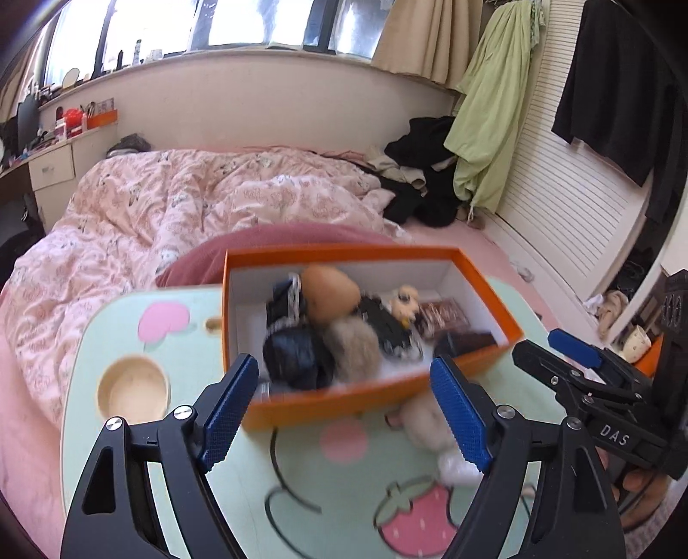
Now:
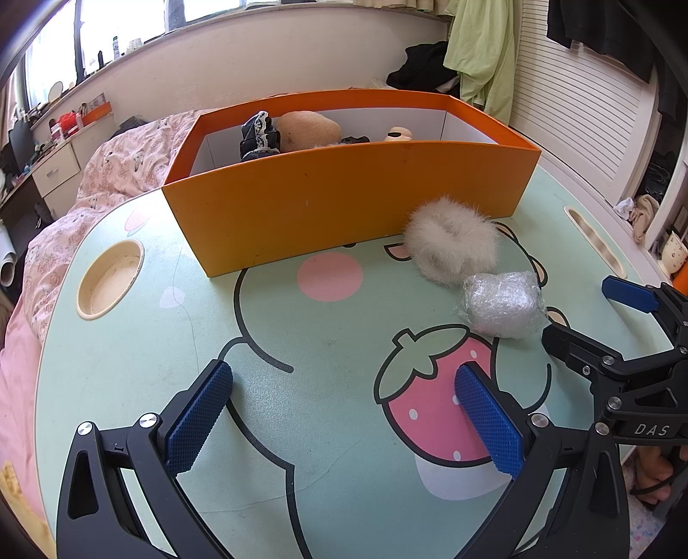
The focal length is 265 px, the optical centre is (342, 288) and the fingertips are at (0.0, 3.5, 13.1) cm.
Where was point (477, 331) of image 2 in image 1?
[442, 483]
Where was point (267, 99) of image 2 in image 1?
[297, 249]
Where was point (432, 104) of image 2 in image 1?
[439, 256]
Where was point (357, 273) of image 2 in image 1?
[364, 441]
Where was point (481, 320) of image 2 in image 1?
[446, 482]
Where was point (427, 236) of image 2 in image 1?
[418, 422]
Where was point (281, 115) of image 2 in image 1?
[307, 265]
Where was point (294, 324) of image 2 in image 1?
[320, 480]
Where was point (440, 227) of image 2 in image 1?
[429, 414]
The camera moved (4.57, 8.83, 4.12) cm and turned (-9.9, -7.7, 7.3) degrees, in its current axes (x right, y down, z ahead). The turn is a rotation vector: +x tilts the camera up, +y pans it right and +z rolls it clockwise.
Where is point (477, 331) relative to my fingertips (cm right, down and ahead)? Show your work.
Match in image 1: (442, 483)
Lens distortion: too large to triangulate
Depth by eye ≈ 11.9 cm
Right of the camera ≈ 6.8 cm
Down from the camera ≈ 2.2 cm
From the fingertips = (right, down, depth) - fingertips = (6.8, 2.2, 11.9) - (0.0, 3.5, 13.1) = (6.8, -1.3, -1.2) cm
Between the fingers? no
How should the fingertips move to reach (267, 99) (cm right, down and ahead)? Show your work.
Match in image 1: (297, 249)
Lens distortion: too large to triangulate
Depth by eye ≈ 17.0 cm
Right of the camera ≈ -6.1 cm
Down from the camera ≈ -15.4 cm
From the fingertips = (right, down, depth) - fingertips = (-6.1, -15.4, 17.0) - (0.0, 3.5, 13.1) = (-6.1, -18.9, 3.9) cm
Between the fingers? no
